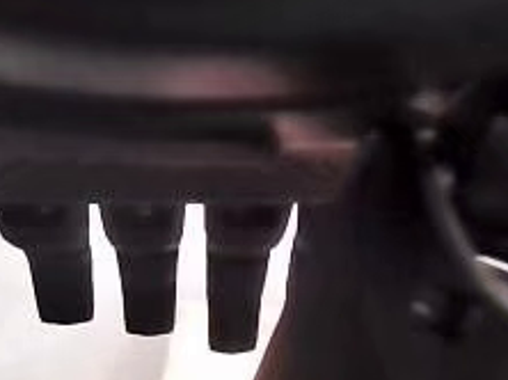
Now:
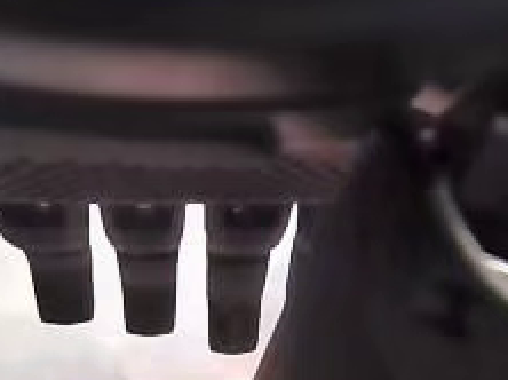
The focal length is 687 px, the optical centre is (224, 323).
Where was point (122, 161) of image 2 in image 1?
on the gripper
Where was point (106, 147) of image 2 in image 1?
on the gripper
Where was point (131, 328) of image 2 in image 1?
on the gripper
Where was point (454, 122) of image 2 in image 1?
on the gripper
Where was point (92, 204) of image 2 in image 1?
on the gripper
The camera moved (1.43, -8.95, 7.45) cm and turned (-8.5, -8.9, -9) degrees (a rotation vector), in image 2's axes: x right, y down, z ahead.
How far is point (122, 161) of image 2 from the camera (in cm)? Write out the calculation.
In image 1: it moves with the camera, so can't triangulate
Depth by eye ~ 6.2 cm
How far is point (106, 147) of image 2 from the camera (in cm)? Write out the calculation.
In image 1: it moves with the camera, so can't triangulate
Depth by eye ~ 6.0 cm
